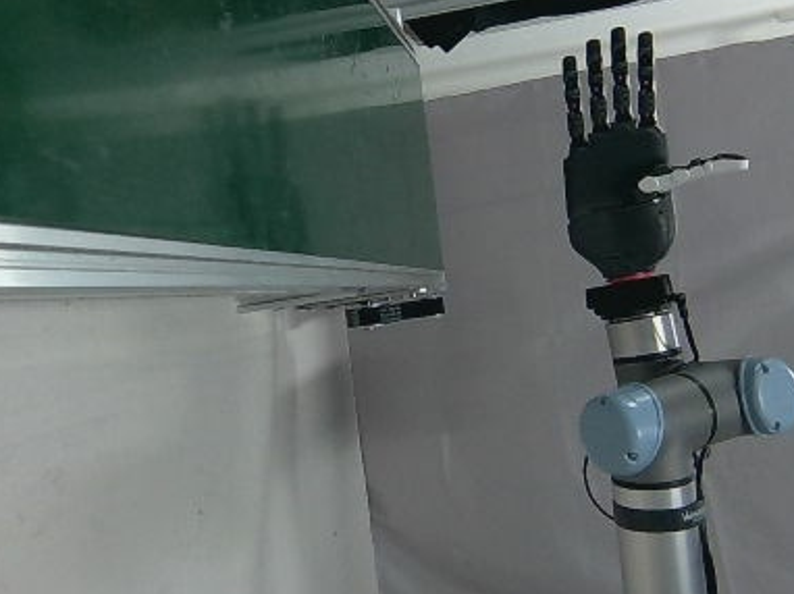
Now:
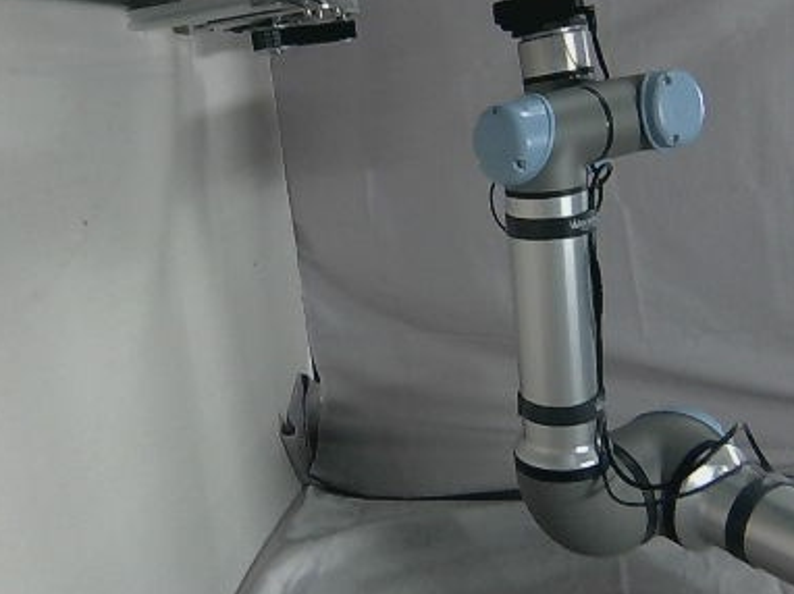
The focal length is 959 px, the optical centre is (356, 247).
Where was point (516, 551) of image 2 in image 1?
out of view
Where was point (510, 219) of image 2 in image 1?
[618, 508]
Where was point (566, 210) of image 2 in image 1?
[676, 502]
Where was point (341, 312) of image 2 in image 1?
[416, 580]
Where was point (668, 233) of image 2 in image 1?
[752, 502]
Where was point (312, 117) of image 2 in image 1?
[388, 380]
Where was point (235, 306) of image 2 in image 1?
[320, 581]
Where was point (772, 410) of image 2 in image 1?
out of view
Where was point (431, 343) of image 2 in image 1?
out of view
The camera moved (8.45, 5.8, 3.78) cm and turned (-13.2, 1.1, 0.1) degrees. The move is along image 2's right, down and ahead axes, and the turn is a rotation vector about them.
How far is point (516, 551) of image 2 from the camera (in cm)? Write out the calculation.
Same point in image 1: out of view, so can't triangulate
Depth by eye: about 113.8 cm
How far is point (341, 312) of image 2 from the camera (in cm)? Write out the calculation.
Same point in image 1: (416, 580)
Lens distortion: small
Without the rotation = (416, 580) rotated by (13.2, -1.1, -0.1) degrees = (395, 347)
Parallax in x = 395 - 341 = 54 px
Pixels from centre = 395 - 356 = 39 px
Depth = (focal length * move right - pixels from centre * move ahead) / parallax = (959 * 8.45 - 39 * 3.78) / 54 = (8103.55 - 147.42) / 54 = 7956.13 / 54 = 147.3 cm
